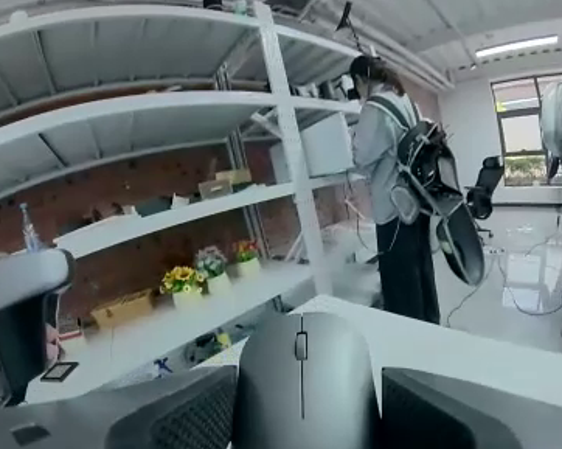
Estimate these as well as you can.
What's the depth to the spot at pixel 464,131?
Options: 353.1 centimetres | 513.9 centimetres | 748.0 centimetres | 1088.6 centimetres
353.1 centimetres
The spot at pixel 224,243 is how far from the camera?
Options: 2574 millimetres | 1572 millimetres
1572 millimetres
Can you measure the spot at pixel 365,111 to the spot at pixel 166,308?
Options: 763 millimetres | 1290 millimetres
1290 millimetres
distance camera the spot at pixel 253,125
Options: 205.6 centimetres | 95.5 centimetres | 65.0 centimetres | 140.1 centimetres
140.1 centimetres
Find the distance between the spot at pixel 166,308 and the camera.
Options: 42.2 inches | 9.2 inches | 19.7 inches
42.2 inches
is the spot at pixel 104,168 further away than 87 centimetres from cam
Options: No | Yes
Yes
